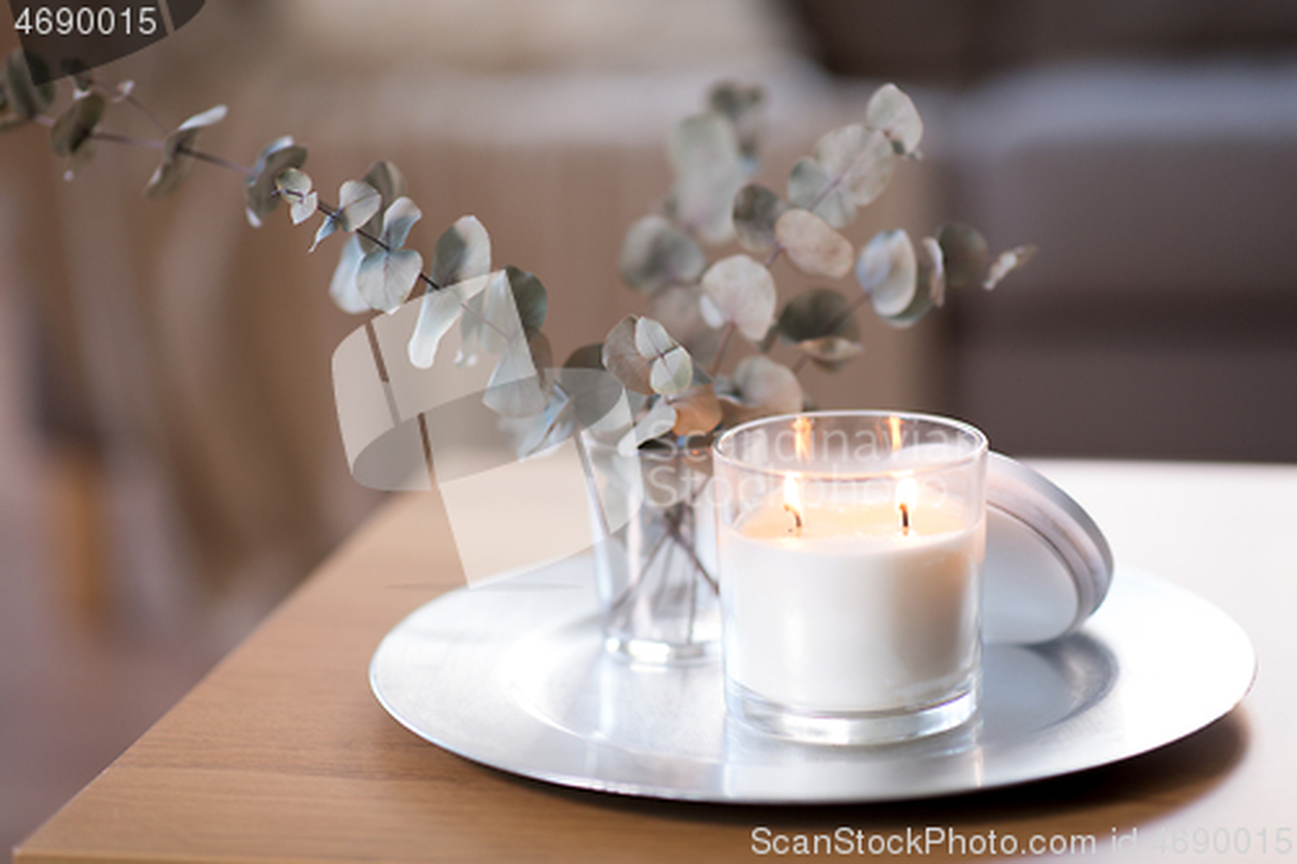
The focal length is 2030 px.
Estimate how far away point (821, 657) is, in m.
0.721
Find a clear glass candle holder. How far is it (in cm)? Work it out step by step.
Position in the image: (852, 574)
Endpoints: (849, 413), (852, 743)
Apparent size = √((852 − 849)² + (743 − 413)²) = 330 px
Real size ≈ 11.8 cm
Depth = focal length × real size / apparent size = 2030 × 11.8 / 330 = 72.6 cm
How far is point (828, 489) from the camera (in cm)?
71.0
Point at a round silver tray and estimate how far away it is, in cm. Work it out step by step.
Position in the image: (699, 753)
Endpoints: (380, 699), (1236, 699)
Apparent size = 1236 − 380 = 856 px
Real size ≈ 32.6 cm
Depth = focal length × real size / apparent size = 2030 × 32.6 / 856 = 77.3 cm
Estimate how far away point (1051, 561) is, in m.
0.790
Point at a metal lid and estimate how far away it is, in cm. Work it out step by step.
Position in the image: (1038, 559)
Endpoints: (1023, 465), (1051, 636)
Apparent size = √((1051 − 1023)² + (636 − 465)²) = 173 px
Real size ≈ 6.8 cm
Depth = focal length × real size / apparent size = 2030 × 6.8 / 173 = 79.8 cm
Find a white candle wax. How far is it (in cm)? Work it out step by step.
Position in the image: (852, 605)
Endpoints: (725, 605), (976, 603)
Apparent size = √((976 − 725)² + (605 − 603)²) = 251 px
Real size ≈ 9.0 cm
Depth = focal length × real size / apparent size = 2030 × 9.0 / 251 = 72.8 cm
